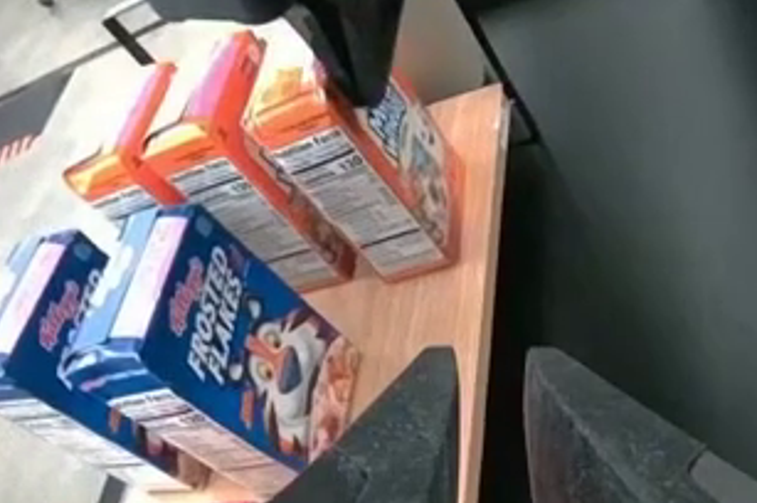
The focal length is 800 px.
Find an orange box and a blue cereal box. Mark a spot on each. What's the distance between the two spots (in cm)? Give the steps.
Orange box: at (371, 161), depth ≈ 34.2 cm
Blue cereal box: at (3, 373), depth ≈ 31.2 cm
Difference across the image ≈ 16.7 cm
Depth difference = 34.2 − 31.2 = 3.0 cm
Straight-line distance = √(difference across the image² + depth difference²) = √(16.7² + 3.0²) = 17.0 cm
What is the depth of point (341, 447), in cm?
7.5
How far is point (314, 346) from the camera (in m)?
0.358
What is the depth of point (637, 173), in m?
0.433
